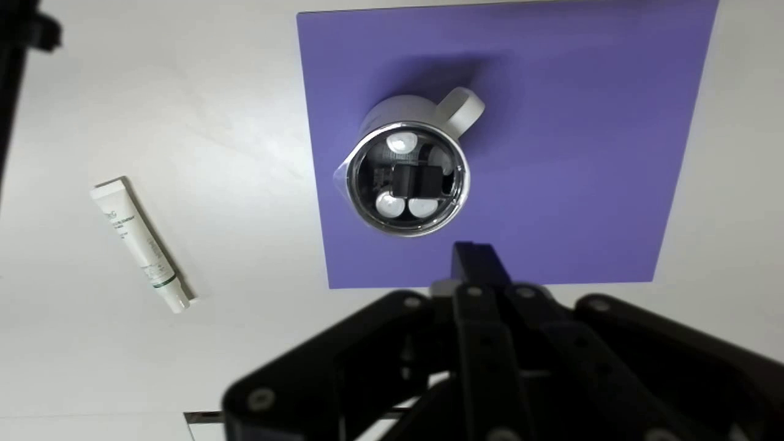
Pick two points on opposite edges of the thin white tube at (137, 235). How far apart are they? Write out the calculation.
True size: about 14.5 cm
Edge pixels: (104, 185), (186, 308)
Size in the image = sqrt((186 - 104)^2 + (308 - 185)^2) = 148 px
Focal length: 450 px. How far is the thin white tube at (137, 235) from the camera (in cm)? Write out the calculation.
Depth = focal length * true size / size in the image = 450 * 14.5 / 148 = 44.1 cm
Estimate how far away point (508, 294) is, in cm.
12.7
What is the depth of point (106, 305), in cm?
48.8
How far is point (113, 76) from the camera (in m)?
0.382
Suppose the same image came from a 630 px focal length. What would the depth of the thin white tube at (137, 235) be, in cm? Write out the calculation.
Depth = focal length * true size / size in the image = 630 * 14.5 / 148 = 61.7 cm
